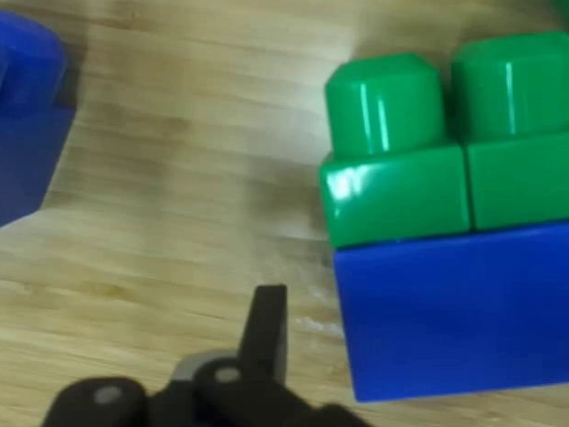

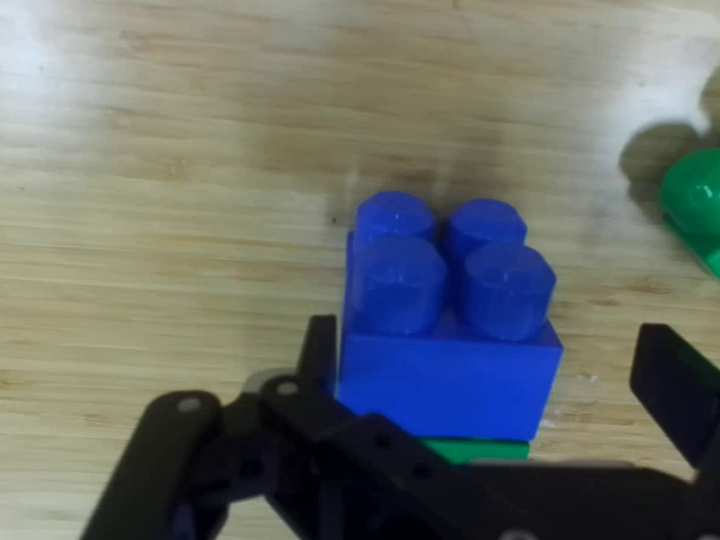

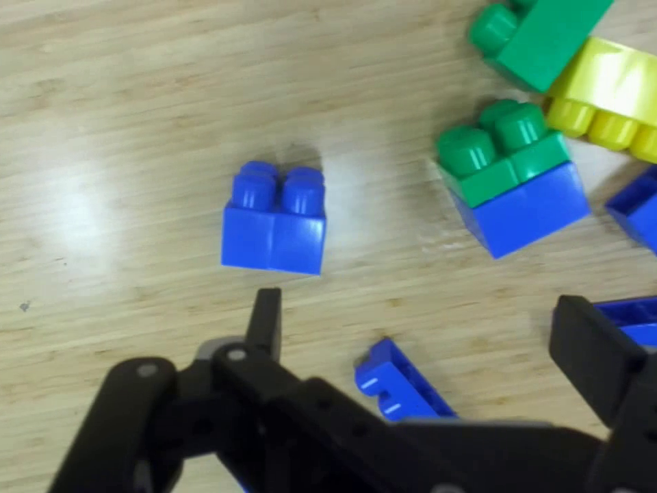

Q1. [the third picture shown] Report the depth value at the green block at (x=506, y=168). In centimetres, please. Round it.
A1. About 30 centimeters.

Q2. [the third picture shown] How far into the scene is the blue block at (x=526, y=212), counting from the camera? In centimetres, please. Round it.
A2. Looks like 31 centimeters.

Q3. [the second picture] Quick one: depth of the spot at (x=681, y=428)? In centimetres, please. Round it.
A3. 13 centimeters, roughly.

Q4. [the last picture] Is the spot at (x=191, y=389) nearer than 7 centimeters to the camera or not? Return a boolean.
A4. False

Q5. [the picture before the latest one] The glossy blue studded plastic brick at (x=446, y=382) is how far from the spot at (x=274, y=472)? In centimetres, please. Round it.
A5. I get 6 centimeters.

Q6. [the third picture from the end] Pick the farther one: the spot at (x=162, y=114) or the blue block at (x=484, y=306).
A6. The farther one is the spot at (x=162, y=114).

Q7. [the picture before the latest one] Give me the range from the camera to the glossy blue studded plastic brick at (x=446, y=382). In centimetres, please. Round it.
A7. About 16 centimeters.

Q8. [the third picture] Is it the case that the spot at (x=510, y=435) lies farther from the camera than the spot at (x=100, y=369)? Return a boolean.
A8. False

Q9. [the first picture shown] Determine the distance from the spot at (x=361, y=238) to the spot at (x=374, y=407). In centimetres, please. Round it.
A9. It's about 10 centimeters.

